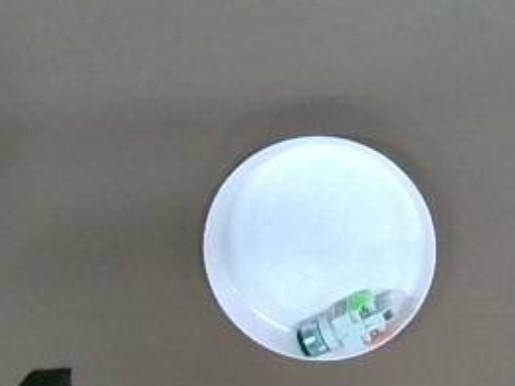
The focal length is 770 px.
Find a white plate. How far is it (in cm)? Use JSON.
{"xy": [284, 230], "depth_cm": 62.1}
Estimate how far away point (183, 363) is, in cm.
64.1
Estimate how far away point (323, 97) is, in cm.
60.8
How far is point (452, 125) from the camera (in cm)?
60.7
